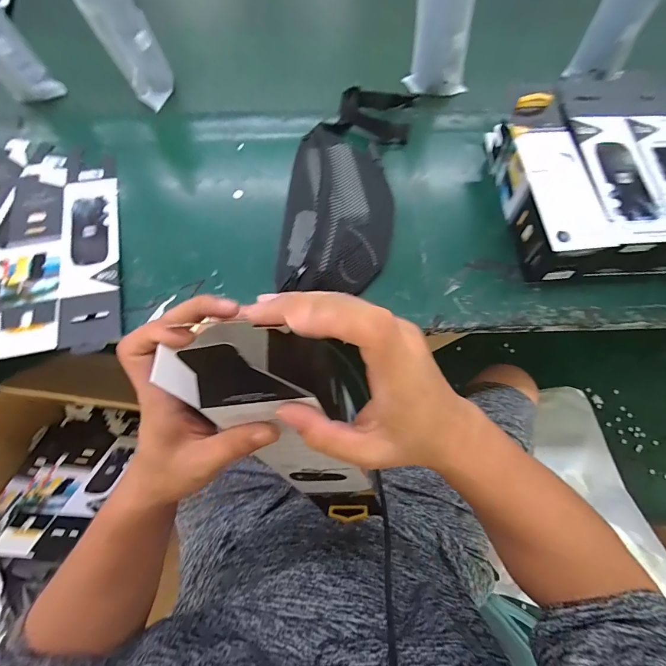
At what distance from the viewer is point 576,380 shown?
1.241 metres

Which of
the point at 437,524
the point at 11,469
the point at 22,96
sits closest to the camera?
the point at 437,524

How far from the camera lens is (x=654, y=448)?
3.592ft

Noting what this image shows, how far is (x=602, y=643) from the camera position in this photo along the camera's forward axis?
21.9cm

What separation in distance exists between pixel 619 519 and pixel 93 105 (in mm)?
1461

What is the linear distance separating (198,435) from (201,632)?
167mm

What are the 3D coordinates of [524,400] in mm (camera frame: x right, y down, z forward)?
(333, 119, 584)

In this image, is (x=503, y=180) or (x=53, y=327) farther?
(x=503, y=180)

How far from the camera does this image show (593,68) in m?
0.606

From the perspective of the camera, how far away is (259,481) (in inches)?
21.31

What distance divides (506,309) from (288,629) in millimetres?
422

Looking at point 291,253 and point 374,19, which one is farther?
point 374,19

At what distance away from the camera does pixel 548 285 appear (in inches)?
18.14

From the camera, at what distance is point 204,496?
1.638ft

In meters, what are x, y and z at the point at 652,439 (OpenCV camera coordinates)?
(1.059, 0.356, 1.100)

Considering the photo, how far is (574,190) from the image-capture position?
0.430 m

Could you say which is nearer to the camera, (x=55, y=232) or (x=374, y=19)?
(x=55, y=232)

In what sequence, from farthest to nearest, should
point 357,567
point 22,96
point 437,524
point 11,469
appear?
point 11,469 > point 22,96 > point 437,524 > point 357,567

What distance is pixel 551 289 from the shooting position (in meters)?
0.459

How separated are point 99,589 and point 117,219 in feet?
1.521

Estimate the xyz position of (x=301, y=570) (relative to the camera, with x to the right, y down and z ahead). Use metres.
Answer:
(-0.032, 0.242, 0.338)

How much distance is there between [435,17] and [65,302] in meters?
0.677

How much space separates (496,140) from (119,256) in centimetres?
59.3
